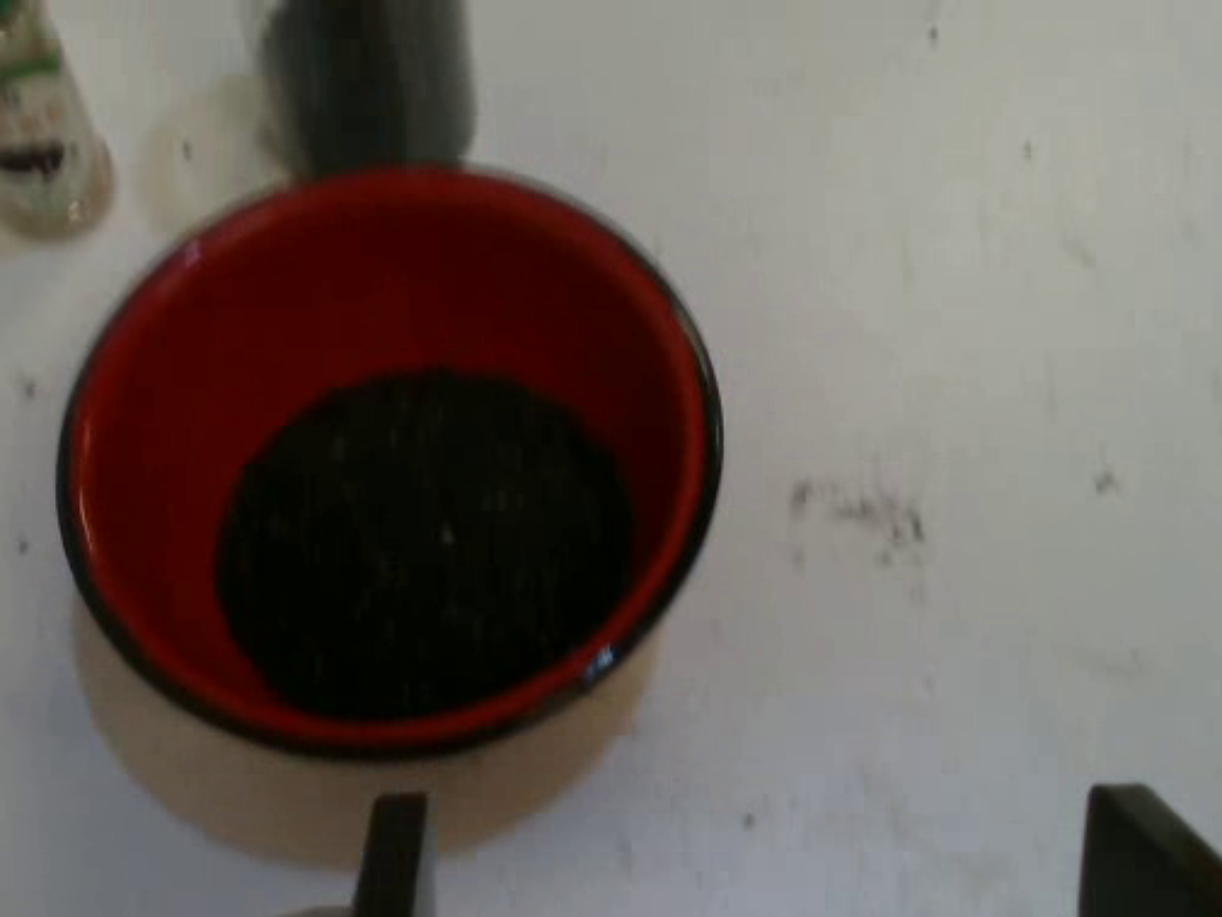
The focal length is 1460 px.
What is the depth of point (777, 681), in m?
0.370
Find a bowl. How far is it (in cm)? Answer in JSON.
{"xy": [160, 439], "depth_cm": 37.3}
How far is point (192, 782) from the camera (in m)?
0.374
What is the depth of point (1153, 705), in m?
0.358
